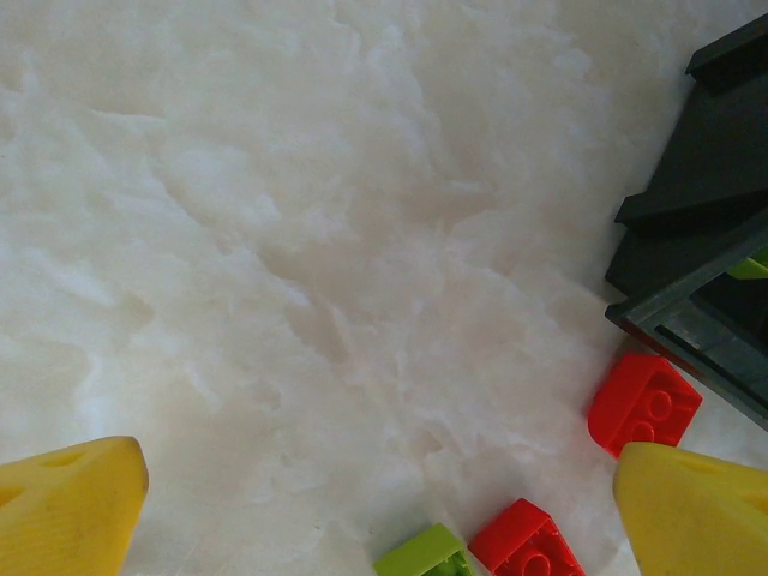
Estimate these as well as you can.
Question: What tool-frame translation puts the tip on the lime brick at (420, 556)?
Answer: Right: 0.015 meters, down: 0.092 meters and forward: 0.044 meters

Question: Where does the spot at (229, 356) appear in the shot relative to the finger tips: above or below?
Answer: Above

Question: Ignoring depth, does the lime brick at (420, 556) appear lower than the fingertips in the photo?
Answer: Yes

